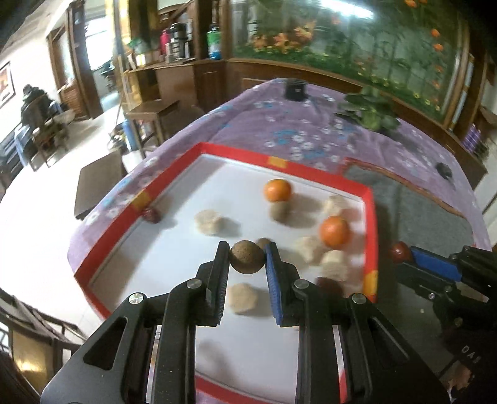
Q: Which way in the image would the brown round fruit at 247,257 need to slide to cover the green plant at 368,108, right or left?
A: right
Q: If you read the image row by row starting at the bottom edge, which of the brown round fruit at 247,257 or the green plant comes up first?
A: the brown round fruit
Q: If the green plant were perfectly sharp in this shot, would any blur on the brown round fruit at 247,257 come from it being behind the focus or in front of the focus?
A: in front of the focus
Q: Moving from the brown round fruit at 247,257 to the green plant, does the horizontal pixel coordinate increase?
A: yes
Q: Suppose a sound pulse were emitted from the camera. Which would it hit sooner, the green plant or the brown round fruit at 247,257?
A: the brown round fruit
